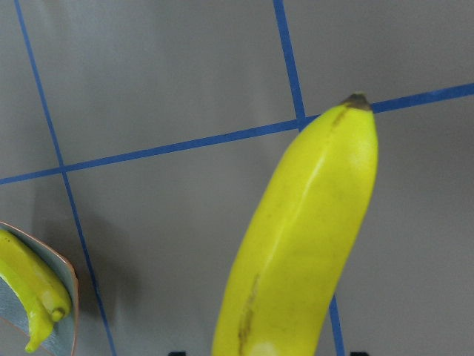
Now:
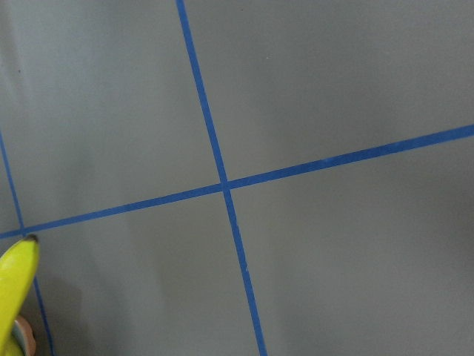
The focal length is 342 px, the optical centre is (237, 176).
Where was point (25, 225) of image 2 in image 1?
[65, 164]
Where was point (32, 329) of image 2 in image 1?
[75, 269]
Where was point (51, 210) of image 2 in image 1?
[94, 147]
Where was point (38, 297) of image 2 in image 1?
[81, 238]
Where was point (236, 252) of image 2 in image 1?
hidden
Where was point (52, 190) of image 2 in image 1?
[94, 125]
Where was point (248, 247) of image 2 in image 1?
hidden
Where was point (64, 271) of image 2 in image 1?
[109, 212]
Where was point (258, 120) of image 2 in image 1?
[351, 44]
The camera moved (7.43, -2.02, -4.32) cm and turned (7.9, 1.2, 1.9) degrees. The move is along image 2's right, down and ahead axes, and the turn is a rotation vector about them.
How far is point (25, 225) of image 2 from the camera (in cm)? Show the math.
In image 1: (65, 164)
Lens distortion: small
Corrected for the turn = (65, 164) rotated by (-7.9, -1.2, -1.9) degrees = (55, 217)
Shift in x = 55 - 25 = 30 px
Pixels from centre = 55 - 237 = -182 px
Depth = (focal length * move right - pixels from centre * move ahead) / shift = (342 * 7.43 - (-182) * (-4.32)) / 30 = (2541.06 - 786.24) / 30 = 1754.82 / 30 = 58.5 cm
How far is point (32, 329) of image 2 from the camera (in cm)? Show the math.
In image 1: (75, 269)
Lens distortion: small
Corrected for the turn = (75, 269) rotated by (-7.9, -1.2, -1.9) degrees = (62, 329)
Shift in x = 62 - 32 = 30 px
Pixels from centre = 62 - 237 = -175 px
Depth = (focal length * move right - pixels from centre * move ahead) / shift = (342 * 7.43 - (-175) * (-4.32)) / 30 = (2541.06 - 756) / 30 = 1785.06 / 30 = 59.5 cm
